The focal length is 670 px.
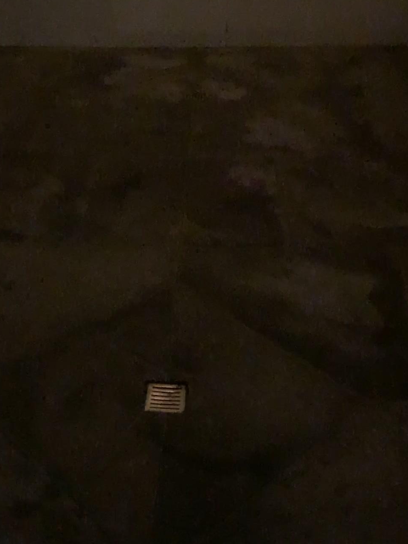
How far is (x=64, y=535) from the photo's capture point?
1.89 m

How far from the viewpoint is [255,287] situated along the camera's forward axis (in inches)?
115

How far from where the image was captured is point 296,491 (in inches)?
80.4

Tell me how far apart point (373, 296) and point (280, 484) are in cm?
108

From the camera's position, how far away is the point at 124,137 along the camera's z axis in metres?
4.23

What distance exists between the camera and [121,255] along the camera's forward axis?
3.12 metres

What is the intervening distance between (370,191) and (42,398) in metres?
2.14

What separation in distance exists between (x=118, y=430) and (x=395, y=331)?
116cm

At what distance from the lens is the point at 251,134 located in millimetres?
4262

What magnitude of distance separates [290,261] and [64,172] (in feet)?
4.90

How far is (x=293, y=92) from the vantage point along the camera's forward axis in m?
4.88

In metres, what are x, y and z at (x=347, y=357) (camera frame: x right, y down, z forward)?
(0.54, 0.32, 2.54)

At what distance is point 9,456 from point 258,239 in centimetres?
161

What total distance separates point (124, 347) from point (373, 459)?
99 cm

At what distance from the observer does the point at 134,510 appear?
1.97 meters

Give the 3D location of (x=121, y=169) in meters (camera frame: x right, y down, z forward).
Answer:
(-0.47, -0.59, 3.86)

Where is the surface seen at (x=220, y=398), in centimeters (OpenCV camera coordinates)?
(6, 44, 236)

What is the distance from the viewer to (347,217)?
3.42 meters
